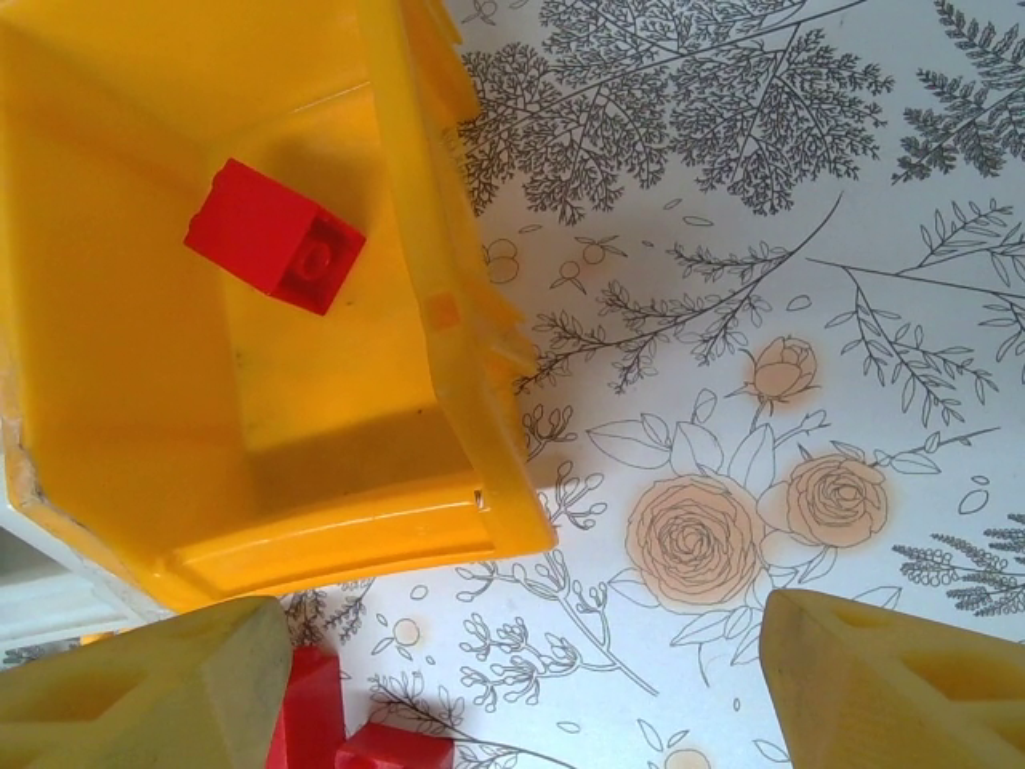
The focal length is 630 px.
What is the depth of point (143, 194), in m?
0.20
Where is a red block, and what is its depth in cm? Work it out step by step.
Location: (253, 228)
Edges: (250, 283), (298, 194)
Span in the image = sqrt((298 - 250)**2 + (283 - 194)**2) = 101 px
True span ~ 3.1 cm
Distance = focal length * true span / span in the image = 630 * 3.1 / 101 = 19.3 cm
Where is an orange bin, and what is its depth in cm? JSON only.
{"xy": [221, 441], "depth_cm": 21.0}
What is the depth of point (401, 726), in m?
0.20
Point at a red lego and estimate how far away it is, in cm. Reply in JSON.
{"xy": [311, 721], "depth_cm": 19.0}
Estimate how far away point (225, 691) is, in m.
0.07
